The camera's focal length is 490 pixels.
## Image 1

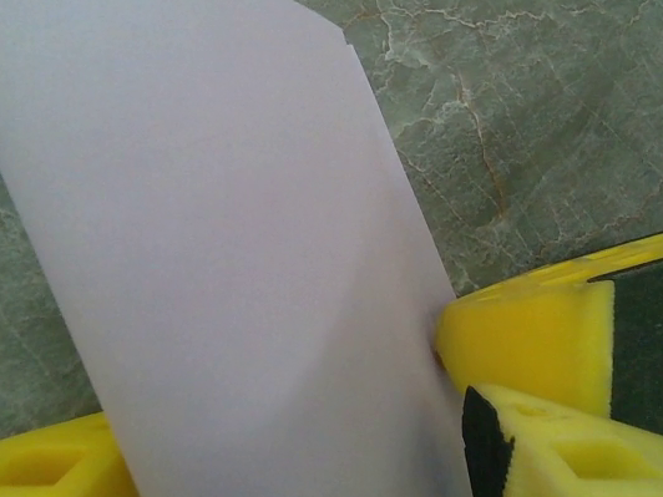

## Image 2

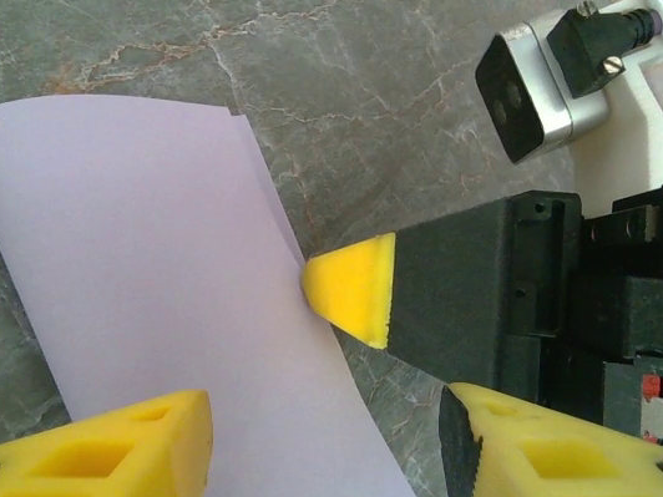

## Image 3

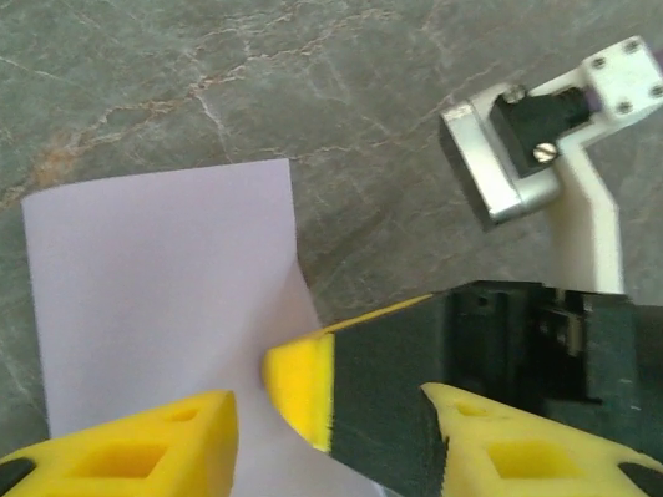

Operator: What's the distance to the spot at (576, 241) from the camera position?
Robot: I'd say 13.7 centimeters.
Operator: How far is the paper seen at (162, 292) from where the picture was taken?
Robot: Estimated at 16.5 centimeters.
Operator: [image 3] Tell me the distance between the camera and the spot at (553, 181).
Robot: Estimated at 13.9 centimeters.
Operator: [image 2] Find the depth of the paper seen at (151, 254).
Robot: About 14.7 centimeters.
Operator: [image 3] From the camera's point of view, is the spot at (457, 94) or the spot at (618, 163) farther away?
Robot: The spot at (618, 163) is farther.
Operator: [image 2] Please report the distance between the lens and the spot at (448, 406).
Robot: It's roughly 8.9 centimeters from the lens.
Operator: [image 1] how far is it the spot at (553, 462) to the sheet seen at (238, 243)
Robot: Looks like 5.1 centimeters.
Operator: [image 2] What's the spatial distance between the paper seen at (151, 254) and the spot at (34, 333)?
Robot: It comes to 3.7 centimeters.
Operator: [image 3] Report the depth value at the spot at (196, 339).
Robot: Roughly 16.7 centimeters from the viewpoint.
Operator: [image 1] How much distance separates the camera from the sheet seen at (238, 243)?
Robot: I'd estimate 6.9 centimeters.
